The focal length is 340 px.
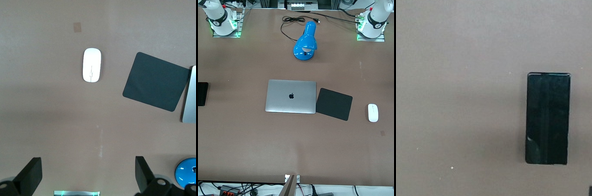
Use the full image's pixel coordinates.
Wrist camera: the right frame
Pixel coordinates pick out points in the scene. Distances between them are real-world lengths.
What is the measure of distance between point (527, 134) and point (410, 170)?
0.217 meters

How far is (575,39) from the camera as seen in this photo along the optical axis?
0.543 m

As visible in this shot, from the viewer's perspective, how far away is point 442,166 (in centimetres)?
60.4

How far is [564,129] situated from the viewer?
558mm

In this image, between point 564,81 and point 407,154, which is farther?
point 407,154

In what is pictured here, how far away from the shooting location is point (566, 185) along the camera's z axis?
1.936 feet

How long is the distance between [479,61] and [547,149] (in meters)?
0.187

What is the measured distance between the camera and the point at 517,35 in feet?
1.806

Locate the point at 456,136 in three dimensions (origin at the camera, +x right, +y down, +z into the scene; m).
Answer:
(-0.064, 0.066, 0.592)

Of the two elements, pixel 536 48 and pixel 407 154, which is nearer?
pixel 536 48

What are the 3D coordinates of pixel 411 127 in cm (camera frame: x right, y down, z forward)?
(-14.2, 5.1, 59.7)

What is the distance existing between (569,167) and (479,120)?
17.6cm

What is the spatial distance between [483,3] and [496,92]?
0.151 metres

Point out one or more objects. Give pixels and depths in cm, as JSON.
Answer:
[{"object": "phone", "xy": [547, 117], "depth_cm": 55.8}]

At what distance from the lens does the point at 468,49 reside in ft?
1.846

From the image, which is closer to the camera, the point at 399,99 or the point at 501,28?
the point at 501,28

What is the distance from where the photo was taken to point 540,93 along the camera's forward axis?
0.553 metres

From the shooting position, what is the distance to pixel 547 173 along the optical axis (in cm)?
59.0
